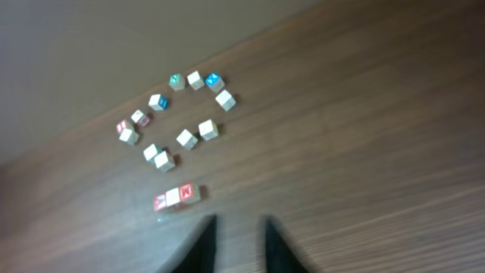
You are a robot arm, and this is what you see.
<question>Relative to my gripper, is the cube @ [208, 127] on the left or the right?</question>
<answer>Left</answer>
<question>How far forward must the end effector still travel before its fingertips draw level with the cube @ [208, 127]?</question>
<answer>420 mm</answer>
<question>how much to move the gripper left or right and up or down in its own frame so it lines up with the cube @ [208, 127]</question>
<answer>73 mm left, 134 mm down</answer>
